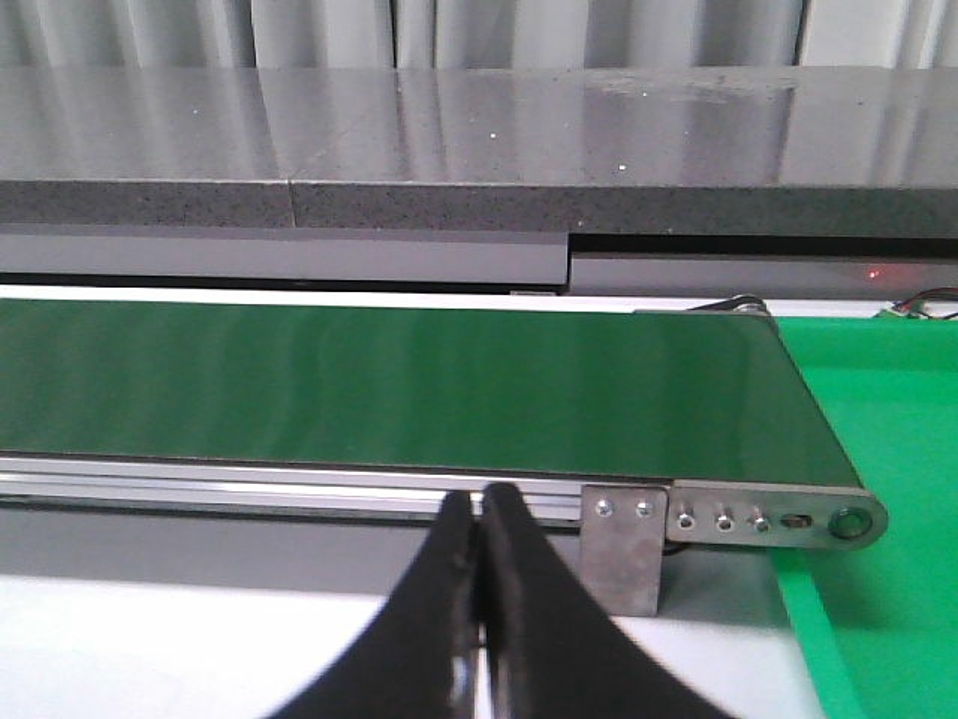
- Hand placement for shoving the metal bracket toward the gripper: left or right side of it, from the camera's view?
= right
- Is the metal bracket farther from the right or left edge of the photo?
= left
